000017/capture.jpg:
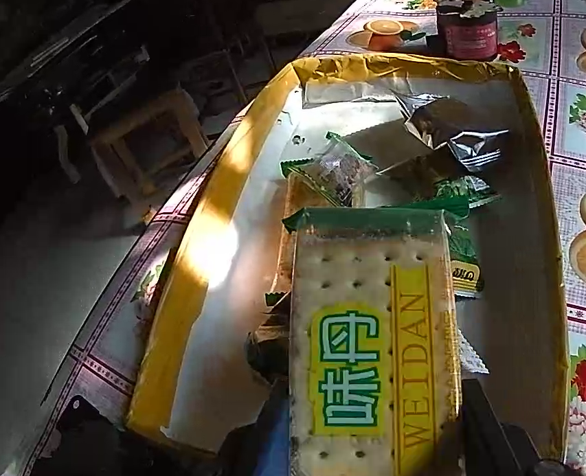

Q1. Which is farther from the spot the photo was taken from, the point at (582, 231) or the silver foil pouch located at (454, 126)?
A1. the silver foil pouch located at (454, 126)

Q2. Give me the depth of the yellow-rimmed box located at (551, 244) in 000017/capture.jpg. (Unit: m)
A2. 0.178 meters

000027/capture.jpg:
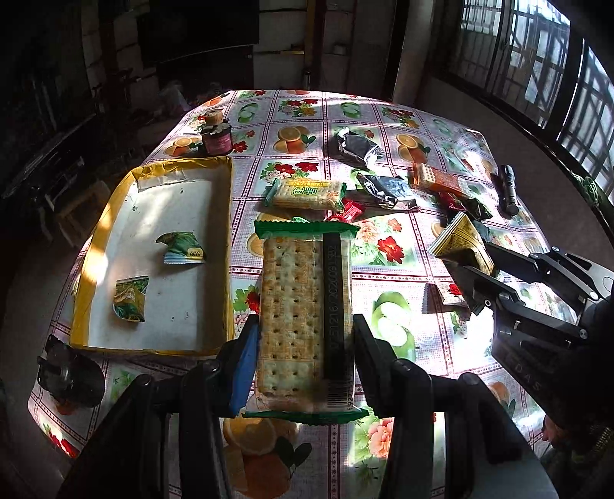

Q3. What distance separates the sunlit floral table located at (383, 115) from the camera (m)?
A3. 0.464 meters

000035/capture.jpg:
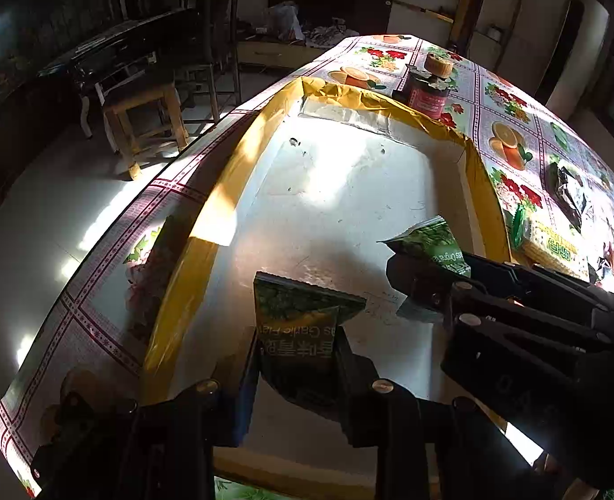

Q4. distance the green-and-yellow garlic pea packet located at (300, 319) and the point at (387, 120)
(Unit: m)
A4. 0.227 meters

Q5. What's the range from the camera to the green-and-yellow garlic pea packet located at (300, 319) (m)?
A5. 0.110 meters

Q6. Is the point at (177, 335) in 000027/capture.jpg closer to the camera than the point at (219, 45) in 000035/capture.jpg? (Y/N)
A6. Y

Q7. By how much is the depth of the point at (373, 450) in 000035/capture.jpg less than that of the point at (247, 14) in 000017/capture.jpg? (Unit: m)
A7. 1.424 meters

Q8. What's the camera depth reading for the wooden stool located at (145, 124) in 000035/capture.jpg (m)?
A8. 1.326 meters

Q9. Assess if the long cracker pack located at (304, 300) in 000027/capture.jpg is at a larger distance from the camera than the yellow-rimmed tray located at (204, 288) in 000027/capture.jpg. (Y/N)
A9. N

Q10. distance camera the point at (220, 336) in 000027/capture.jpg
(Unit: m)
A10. 0.209 meters

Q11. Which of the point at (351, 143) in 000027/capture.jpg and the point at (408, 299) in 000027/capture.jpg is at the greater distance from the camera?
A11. the point at (351, 143) in 000027/capture.jpg

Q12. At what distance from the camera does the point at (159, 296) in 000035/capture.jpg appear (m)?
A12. 0.150 meters

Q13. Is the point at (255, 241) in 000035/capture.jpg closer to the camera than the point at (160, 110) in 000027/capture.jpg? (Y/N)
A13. Y

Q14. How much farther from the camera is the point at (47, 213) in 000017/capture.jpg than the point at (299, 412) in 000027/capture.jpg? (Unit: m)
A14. 2.006 meters

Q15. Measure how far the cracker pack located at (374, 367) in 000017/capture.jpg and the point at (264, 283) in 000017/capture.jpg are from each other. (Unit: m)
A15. 0.151 meters

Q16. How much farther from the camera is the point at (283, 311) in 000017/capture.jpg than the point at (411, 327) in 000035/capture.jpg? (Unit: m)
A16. 0.042 meters

